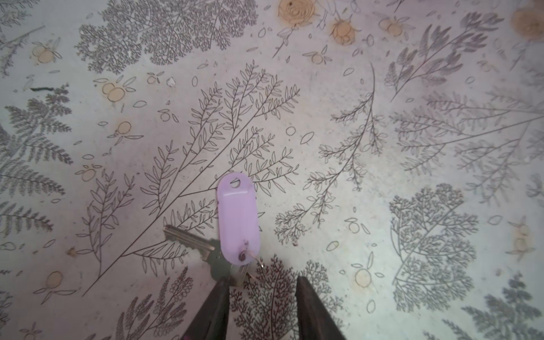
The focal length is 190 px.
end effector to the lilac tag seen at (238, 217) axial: 30 mm
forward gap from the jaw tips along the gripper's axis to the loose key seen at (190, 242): 21 mm
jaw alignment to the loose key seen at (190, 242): left 41 mm; up 8 mm
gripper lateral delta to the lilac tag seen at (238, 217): left 14 mm
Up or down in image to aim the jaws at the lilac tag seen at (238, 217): up
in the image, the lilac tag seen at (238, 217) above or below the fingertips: above
